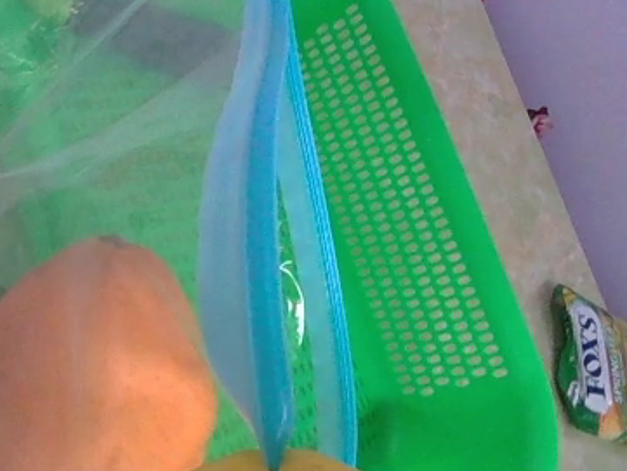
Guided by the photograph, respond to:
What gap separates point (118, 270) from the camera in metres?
0.183

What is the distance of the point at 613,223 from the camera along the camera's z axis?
0.754 m

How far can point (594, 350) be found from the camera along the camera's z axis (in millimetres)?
630

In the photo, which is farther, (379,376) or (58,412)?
(379,376)

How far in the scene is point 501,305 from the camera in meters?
0.415

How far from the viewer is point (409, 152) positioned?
427 millimetres

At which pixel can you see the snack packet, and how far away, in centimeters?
[605, 371], 62.5 centimeters

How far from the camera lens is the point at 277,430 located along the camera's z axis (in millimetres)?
89

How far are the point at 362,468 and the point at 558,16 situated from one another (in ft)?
1.857

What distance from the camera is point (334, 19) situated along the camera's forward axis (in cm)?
44.2

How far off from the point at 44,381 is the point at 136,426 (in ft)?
0.088

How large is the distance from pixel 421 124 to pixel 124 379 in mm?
298

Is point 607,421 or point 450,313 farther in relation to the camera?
point 607,421

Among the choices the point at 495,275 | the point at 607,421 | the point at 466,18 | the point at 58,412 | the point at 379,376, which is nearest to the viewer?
the point at 58,412

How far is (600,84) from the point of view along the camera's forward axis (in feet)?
2.444

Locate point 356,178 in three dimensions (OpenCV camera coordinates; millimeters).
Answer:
(27, -37, 445)

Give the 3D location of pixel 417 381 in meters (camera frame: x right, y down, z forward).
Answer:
(0.066, 0.093, 0.440)

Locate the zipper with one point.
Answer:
(270,162)
